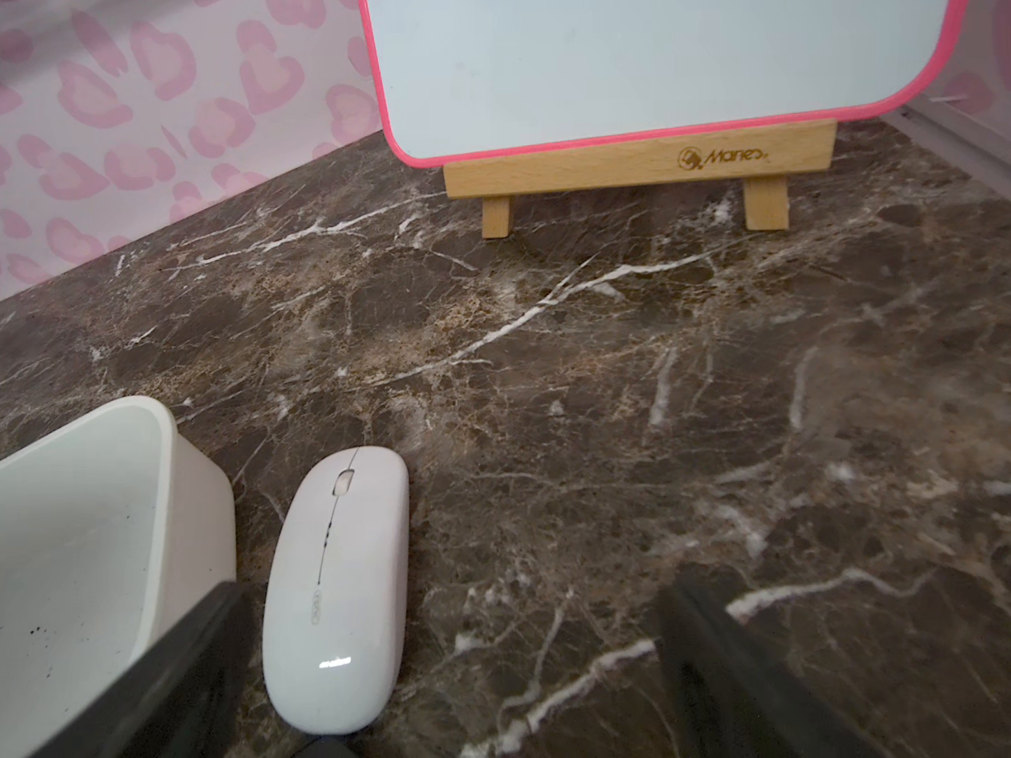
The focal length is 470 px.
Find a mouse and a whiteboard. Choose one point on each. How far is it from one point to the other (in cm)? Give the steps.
Mouse: pixel (333, 623), depth ≈ 18.0 cm
Whiteboard: pixel (552, 33), depth ≈ 24.8 cm
Gap in the image plane ≈ 27.2 cm
Depth gap = 24.8 - 18.0 = 6.8 cm
Straight-line distance = √(gap in the image plane² + depth gap²) = √(27.2² + 6.8²) = 28.0 cm
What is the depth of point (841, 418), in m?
0.191
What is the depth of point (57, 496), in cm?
26.8
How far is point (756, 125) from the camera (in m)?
0.215
